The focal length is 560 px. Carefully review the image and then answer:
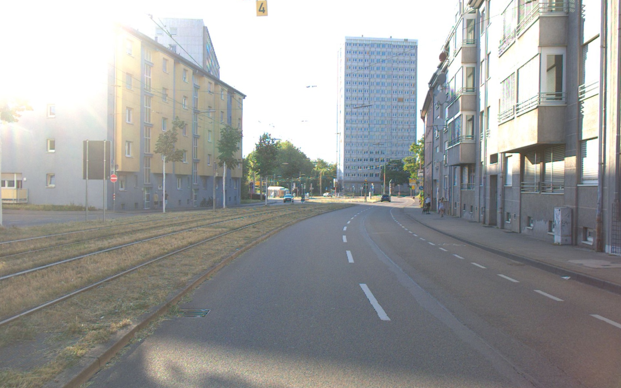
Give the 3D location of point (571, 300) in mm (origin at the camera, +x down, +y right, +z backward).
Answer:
(1535, 3964, -8536)

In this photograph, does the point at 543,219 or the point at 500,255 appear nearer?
the point at 500,255

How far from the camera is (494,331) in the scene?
21.1ft

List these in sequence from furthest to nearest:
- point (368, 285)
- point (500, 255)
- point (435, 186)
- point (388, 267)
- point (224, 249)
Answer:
1. point (435, 186)
2. point (500, 255)
3. point (224, 249)
4. point (388, 267)
5. point (368, 285)

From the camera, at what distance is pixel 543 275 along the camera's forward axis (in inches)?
445

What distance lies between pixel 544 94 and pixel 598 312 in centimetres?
1458

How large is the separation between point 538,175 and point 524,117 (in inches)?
115

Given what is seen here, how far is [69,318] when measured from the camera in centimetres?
615

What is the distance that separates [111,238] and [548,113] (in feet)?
45.2

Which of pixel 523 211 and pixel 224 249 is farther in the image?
pixel 523 211

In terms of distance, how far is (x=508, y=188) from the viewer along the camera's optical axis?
2580 centimetres

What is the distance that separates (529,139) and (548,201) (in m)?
2.42

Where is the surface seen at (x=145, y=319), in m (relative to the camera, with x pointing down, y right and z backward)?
(1.35, -1.85, -6.30)

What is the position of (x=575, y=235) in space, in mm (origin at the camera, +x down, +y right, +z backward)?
(1215, 8071, -17100)

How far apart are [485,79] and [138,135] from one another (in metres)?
31.6

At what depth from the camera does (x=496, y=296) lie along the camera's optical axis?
8700mm

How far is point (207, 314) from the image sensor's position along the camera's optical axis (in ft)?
23.0

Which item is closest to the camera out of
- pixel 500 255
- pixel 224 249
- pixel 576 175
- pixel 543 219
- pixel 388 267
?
pixel 388 267

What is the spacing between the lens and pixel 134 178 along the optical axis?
50464 millimetres

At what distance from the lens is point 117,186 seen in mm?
47561

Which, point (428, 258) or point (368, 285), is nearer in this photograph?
point (368, 285)

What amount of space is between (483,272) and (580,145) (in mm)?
7709

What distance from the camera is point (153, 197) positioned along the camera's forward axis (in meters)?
54.4
